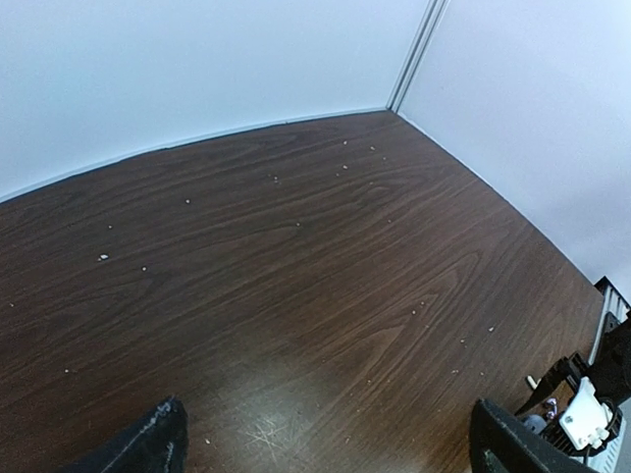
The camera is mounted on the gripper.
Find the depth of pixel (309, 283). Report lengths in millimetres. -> 403 millimetres.
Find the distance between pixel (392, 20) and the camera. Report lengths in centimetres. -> 66.5 centimetres.
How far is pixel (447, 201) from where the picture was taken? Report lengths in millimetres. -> 610 millimetres.
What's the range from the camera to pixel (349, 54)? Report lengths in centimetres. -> 66.4 centimetres.
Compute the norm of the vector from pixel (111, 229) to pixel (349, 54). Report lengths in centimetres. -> 57.6 centimetres.
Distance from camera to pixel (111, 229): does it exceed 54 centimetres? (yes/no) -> No.
